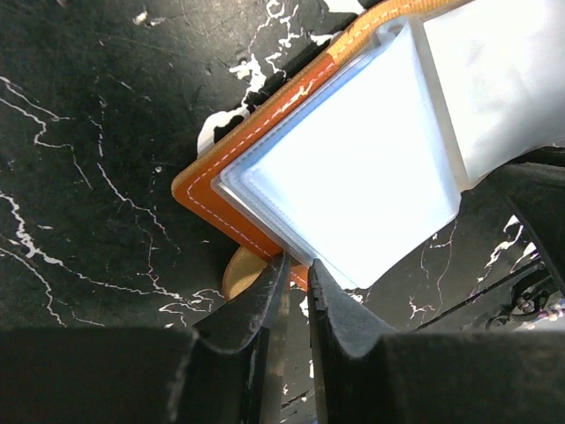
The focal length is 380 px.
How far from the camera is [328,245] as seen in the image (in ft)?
0.474

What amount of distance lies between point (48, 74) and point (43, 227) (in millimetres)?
42

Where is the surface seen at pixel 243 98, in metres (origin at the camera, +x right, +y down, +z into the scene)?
(-0.011, -0.031, 0.104)

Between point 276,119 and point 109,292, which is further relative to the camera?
point 109,292

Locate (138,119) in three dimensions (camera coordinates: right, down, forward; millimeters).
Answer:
(-36, -23, 96)

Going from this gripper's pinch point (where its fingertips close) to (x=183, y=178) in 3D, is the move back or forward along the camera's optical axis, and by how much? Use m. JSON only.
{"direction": "back", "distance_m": 0.040}

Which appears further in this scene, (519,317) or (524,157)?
(519,317)

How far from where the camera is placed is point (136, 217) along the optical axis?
11.4cm

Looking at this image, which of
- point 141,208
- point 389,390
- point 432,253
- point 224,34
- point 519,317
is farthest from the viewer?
point 519,317

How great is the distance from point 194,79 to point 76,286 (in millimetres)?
75

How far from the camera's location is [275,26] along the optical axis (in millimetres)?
95

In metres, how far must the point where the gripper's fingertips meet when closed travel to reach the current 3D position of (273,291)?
0.047

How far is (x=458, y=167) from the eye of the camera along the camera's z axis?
154 millimetres

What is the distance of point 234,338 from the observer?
0.231ft

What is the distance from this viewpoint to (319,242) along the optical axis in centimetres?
14.2

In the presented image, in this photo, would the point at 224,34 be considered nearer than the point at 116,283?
Yes

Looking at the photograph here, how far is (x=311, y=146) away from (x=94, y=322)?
0.315 feet

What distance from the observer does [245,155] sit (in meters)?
0.109

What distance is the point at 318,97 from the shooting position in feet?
0.352

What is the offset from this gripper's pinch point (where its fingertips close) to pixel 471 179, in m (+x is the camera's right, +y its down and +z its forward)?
(0.077, -0.033, 0.013)

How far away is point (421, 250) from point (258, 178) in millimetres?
122

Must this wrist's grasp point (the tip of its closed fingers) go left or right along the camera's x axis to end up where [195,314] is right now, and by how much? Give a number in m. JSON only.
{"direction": "left", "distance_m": 0.040}

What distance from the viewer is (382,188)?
14.0cm

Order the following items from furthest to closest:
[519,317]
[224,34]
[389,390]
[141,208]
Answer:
[519,317], [141,208], [224,34], [389,390]

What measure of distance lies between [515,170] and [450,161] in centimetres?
3.2

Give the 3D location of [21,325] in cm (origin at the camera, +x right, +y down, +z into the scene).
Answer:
(-8.1, 3.5, 12.2)

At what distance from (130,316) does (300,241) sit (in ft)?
0.221
